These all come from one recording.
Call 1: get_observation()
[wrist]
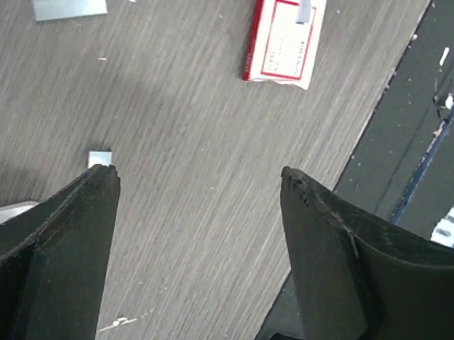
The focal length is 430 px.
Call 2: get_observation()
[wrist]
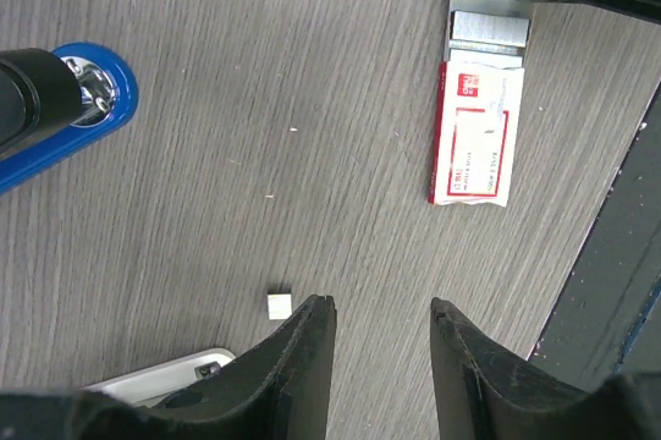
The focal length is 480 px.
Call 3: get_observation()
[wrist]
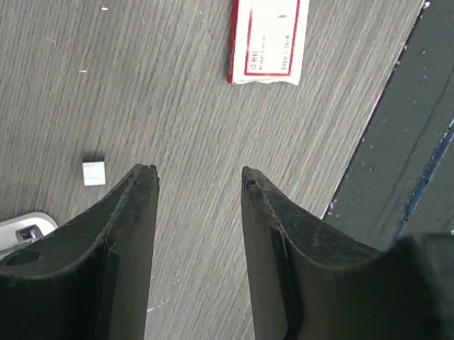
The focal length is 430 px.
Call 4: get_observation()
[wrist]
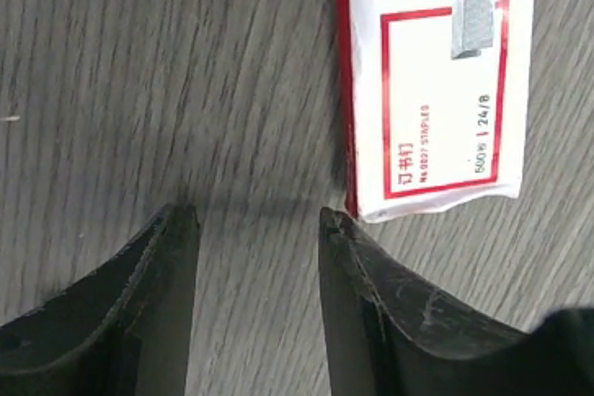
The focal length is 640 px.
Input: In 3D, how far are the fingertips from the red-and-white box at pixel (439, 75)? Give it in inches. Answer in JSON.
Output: {"estimate_in": 2.1}
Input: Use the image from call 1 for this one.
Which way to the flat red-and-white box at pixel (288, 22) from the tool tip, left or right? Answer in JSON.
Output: {"estimate": "right"}
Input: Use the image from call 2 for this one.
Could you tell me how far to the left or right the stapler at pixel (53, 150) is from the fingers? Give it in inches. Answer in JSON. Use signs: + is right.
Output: {"right_in": -5.6}
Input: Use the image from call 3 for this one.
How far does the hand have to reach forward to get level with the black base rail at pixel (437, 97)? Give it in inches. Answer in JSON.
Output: {"estimate_in": 4.1}
